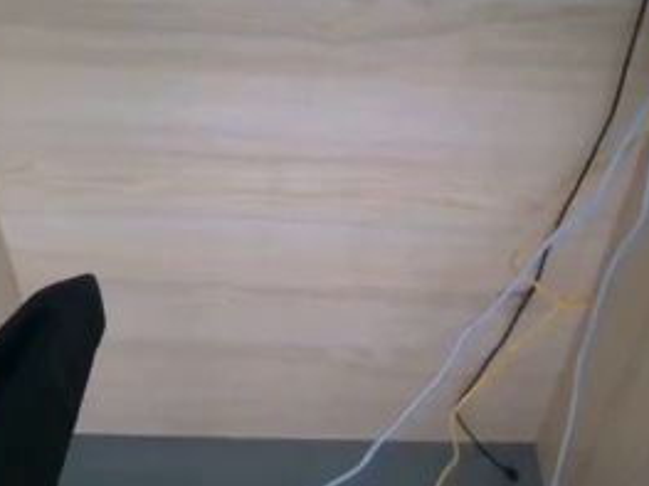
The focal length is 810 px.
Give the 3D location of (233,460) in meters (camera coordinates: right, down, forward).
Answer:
(-0.138, 0.334, 1.227)

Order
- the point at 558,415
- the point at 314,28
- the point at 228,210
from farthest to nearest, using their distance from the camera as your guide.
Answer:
the point at 558,415
the point at 228,210
the point at 314,28

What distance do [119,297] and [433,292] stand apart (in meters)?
0.412

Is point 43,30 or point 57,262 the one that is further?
point 57,262

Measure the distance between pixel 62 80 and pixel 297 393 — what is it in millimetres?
551

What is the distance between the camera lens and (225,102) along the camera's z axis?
2.969ft

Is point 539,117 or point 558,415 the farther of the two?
point 558,415

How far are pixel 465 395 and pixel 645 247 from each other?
0.393 meters

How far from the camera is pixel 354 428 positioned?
124.9 cm

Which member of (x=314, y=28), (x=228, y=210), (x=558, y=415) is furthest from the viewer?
(x=558, y=415)

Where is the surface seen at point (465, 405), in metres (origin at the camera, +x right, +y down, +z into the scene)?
(0.213, 0.247, 1.203)

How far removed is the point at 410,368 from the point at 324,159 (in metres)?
0.370

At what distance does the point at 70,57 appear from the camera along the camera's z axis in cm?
87.4

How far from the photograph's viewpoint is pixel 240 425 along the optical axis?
124.5 cm

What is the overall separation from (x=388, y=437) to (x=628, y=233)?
0.501 metres

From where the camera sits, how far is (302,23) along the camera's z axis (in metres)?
0.850

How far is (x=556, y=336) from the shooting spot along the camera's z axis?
3.630 feet

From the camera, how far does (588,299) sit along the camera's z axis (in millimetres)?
1059

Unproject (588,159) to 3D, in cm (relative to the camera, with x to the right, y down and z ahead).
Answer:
(30.4, -9.4, 94.0)

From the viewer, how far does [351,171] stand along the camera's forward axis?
0.957 meters

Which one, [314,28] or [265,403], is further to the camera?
[265,403]

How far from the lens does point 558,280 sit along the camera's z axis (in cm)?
104.2

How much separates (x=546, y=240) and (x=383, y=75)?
0.983 feet
